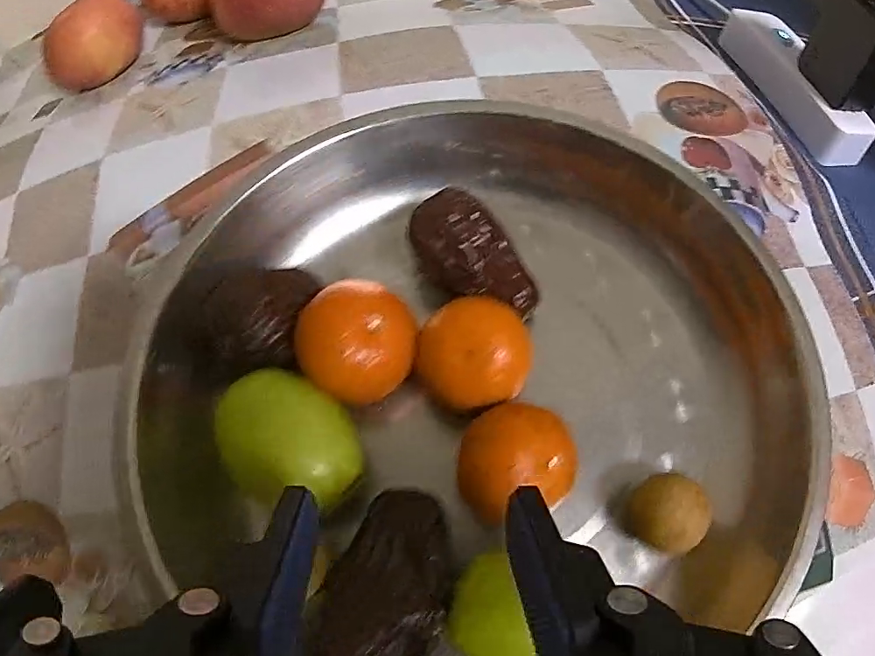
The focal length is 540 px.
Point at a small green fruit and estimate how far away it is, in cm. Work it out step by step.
Location: (280, 431)
Opposite edges: (249, 494), (321, 392)
Size in pixels = sqrt((321 - 249)^2 + (494 - 392)^2) = 125 px
Real size: about 3.7 cm
Depth = focal length * real size / size in pixels = 540 * 3.7 / 125 = 16.0 cm
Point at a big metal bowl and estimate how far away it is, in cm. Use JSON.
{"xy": [674, 348], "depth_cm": 18.3}
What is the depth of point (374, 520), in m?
0.15
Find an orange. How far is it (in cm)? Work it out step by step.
Location: (353, 340)
Opposite edges: (307, 304), (405, 377)
Size in pixels = sqrt((405 - 307)^2 + (377 - 304)^2) = 122 px
Real size: about 3.9 cm
Depth = focal length * real size / size in pixels = 540 * 3.9 / 122 = 17.3 cm
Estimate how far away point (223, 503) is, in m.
0.17
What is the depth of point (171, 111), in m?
0.25
